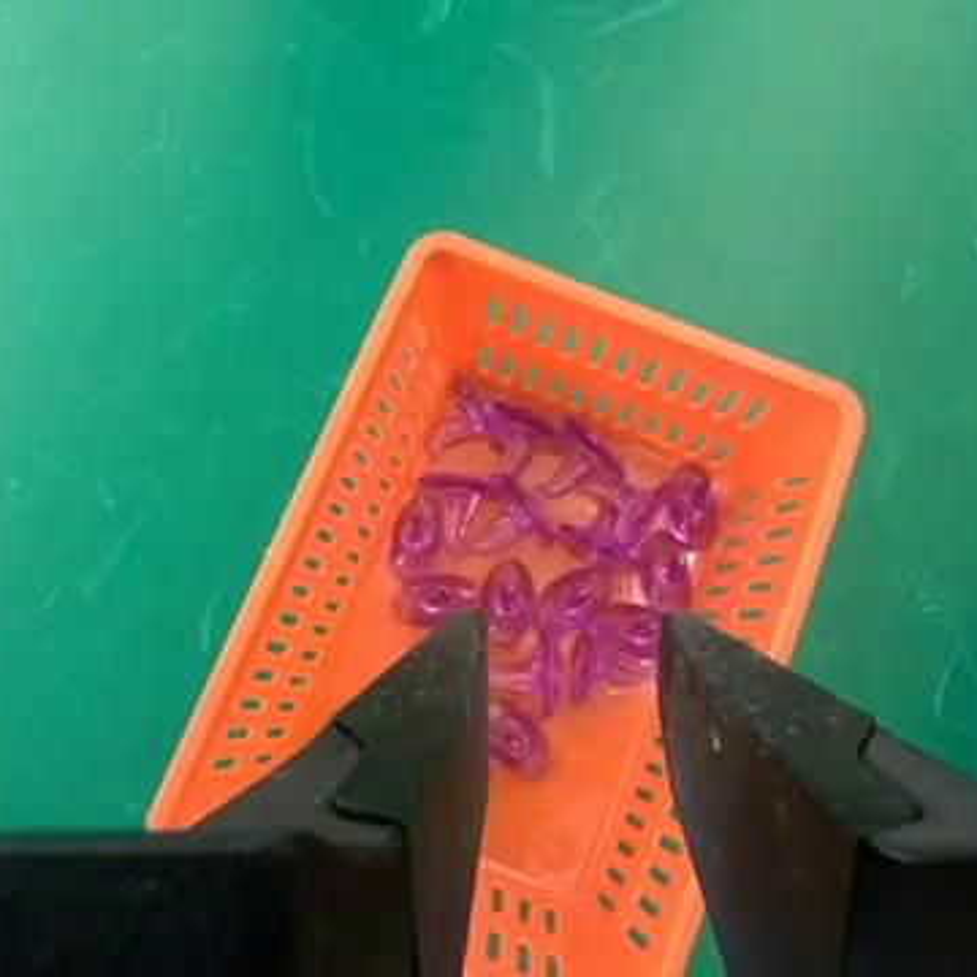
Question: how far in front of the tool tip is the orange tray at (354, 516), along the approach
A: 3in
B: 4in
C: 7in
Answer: B

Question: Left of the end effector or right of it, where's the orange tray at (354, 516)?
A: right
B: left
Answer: B

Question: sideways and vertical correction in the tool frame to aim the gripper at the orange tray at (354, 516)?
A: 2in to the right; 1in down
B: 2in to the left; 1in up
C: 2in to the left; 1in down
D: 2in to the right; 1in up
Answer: C

